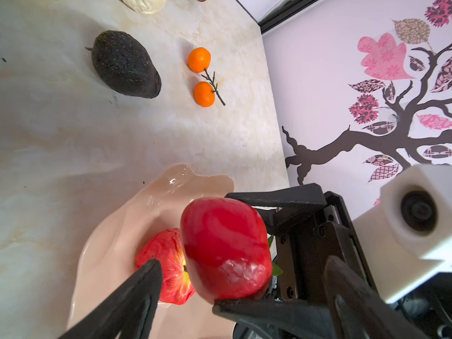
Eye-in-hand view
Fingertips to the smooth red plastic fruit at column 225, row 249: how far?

about 1.2 cm

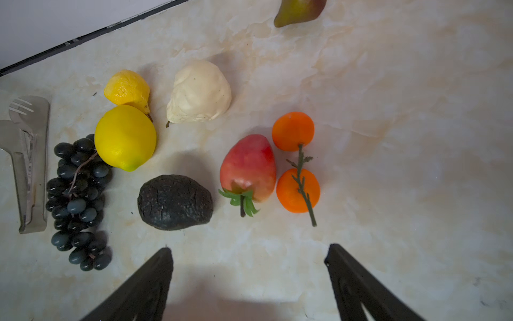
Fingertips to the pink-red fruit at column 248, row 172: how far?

about 8.2 cm

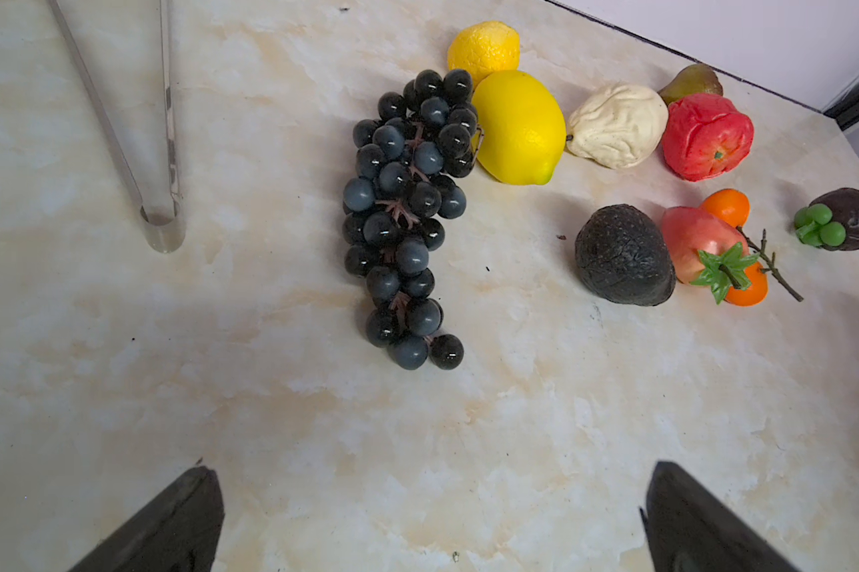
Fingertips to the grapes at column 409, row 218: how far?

about 17.0 cm

